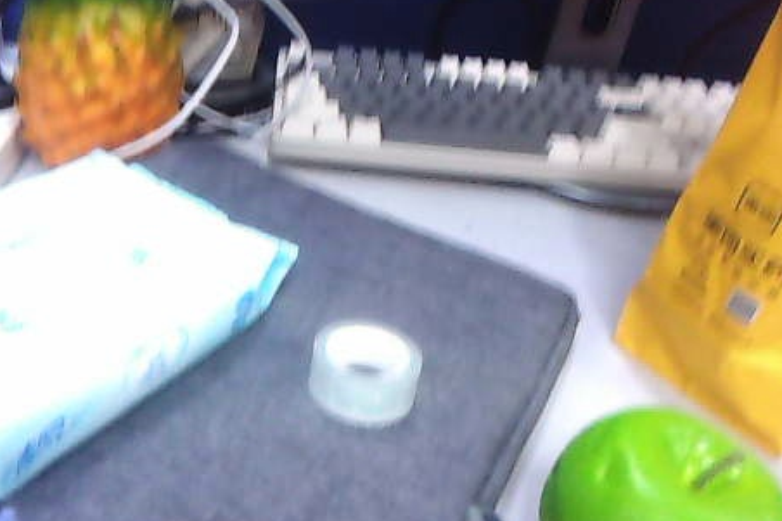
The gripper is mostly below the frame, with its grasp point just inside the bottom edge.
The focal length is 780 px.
TCP approach offset of the apple near (672,511) ... 101 millimetres
the bag near (767,284) forward offset from the jaw tips along the tool axis ... 212 millimetres
the bag near (767,284) side relative to gripper (left/right) ... Right
